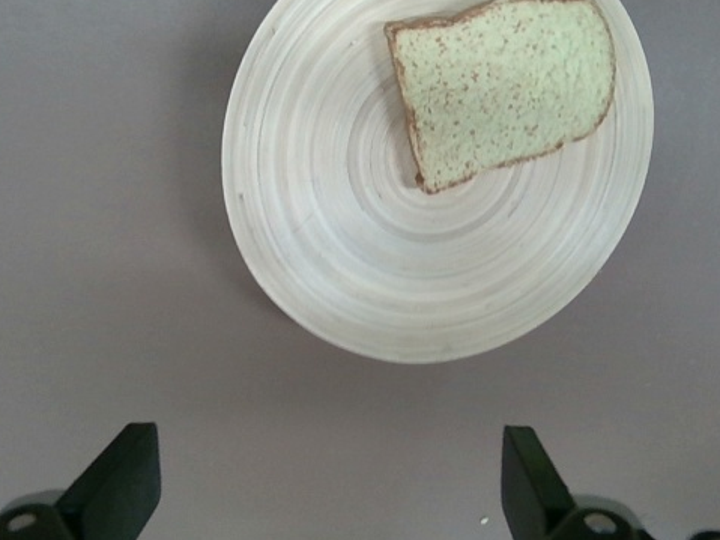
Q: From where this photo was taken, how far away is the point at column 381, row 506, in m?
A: 0.547 m.
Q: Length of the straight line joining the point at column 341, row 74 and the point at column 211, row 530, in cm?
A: 39.7 cm.
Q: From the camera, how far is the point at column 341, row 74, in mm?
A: 374 mm.
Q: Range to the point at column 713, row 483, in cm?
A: 63.4 cm.
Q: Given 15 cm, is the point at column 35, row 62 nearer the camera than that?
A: Nope.
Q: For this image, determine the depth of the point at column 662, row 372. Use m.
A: 0.557 m.
